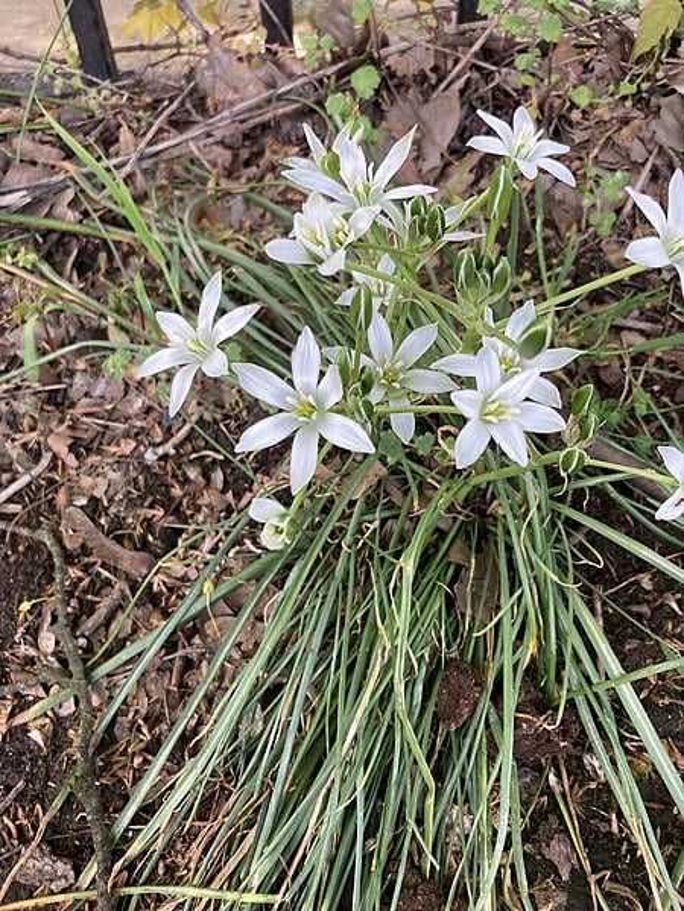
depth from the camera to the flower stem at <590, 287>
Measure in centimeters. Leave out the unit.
42.6
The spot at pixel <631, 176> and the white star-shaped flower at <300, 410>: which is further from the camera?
spot at pixel <631, 176>
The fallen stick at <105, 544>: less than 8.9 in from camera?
no
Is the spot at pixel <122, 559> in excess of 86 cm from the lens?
no
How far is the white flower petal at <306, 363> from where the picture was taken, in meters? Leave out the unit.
0.415
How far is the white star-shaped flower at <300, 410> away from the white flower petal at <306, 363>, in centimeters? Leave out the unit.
1.3
